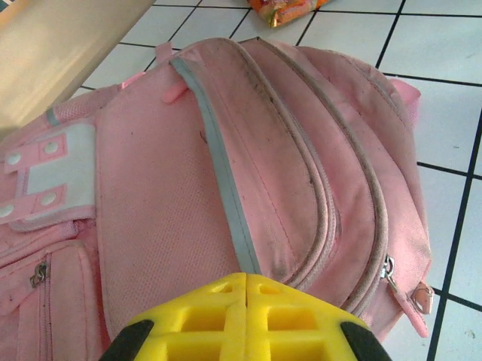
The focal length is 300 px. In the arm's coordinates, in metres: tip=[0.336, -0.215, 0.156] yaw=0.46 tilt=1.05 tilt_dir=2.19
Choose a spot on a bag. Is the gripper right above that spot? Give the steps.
Bag: pixel (248, 173)
Spot straight below the gripper: (273, 315)
Error right in the image ≈ -0.008 m
Error up in the image ≈ 0.073 m
Image right, in the arm's axes = (cos(yaw), sin(yaw)) = (cos(0.46), sin(0.46)) = (0.896, 0.444)
Image up, in the arm's axes = (-sin(yaw), cos(yaw)) = (-0.444, 0.896)
Move = error right × image right + error up × image up = -0.008 × (0.896, 0.444) + 0.073 × (-0.444, 0.896) = (-0.040, 0.062) m
New position = tip + move = (0.336, -0.215) + (-0.040, 0.062) = (0.296, -0.153) m
Distance to move = √((-0.040)² + 0.062²) = 0.074 m
Lined up (within 0.02 m)? 0.074 ≥ 0.02, so no
